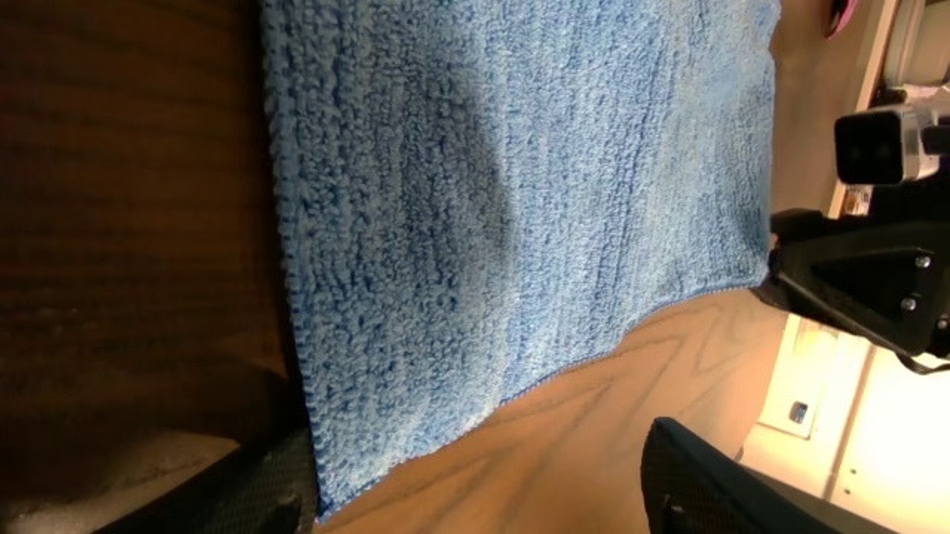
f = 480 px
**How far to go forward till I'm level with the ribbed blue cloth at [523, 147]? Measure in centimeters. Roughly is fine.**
5 centimeters forward.

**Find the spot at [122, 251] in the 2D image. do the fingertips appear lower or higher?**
In the 2D image, the fingertips appear lower than the spot at [122, 251].

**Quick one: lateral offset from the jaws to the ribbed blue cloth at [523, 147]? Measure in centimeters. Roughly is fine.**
Something like 1 centimeter to the right.

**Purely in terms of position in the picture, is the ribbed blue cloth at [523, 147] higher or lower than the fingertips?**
In the picture, the ribbed blue cloth at [523, 147] appears higher than the fingertips.

